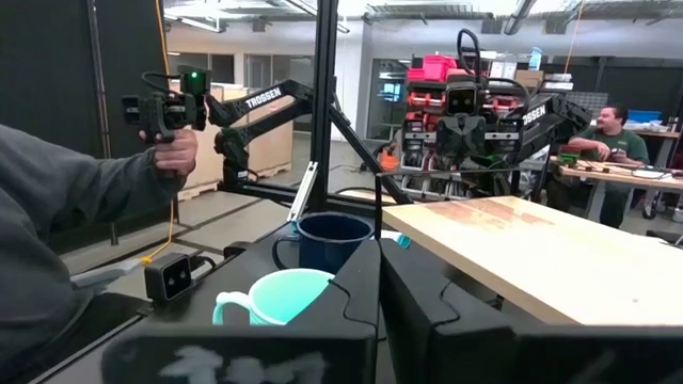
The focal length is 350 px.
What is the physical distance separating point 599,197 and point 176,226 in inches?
117.65

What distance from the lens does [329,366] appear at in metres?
0.04

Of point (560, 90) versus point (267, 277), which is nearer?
point (267, 277)

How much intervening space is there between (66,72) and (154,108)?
6.325 ft

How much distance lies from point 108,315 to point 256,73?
14.791 feet

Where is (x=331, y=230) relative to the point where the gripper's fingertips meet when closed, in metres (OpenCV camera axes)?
(-0.027, 0.033, 0.371)

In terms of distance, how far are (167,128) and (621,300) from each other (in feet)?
2.05

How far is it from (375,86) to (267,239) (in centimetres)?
436.7

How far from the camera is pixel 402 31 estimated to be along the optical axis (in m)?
4.42

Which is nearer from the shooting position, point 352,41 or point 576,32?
point 576,32

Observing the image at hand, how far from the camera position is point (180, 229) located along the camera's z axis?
2691 mm

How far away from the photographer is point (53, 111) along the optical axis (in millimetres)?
1898

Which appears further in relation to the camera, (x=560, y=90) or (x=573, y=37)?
(x=573, y=37)

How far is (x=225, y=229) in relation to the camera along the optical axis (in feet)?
9.04

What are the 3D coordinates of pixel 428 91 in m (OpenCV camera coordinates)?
(0.538, -0.651, 2.183)

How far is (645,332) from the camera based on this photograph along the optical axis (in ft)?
0.11

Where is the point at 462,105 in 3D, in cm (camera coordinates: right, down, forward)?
(19.2, -14.3, 55.5)

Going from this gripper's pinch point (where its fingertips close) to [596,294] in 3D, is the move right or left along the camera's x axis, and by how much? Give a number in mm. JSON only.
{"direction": "right", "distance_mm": 144}

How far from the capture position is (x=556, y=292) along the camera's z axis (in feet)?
0.69

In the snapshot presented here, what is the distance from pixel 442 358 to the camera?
55 millimetres

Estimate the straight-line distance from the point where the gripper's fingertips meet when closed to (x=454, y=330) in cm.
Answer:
5.5

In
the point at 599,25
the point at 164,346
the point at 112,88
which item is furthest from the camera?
the point at 599,25

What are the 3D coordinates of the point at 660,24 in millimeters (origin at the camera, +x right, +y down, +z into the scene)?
(3064, -1647, 3328)

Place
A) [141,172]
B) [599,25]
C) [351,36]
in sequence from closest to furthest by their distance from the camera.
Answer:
[141,172], [599,25], [351,36]

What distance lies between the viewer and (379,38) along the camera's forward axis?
14.842ft

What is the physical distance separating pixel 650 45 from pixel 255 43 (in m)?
4.44

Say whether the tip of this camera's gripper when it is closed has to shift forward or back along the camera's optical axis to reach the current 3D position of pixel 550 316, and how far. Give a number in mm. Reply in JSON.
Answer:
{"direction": "forward", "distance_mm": 88}
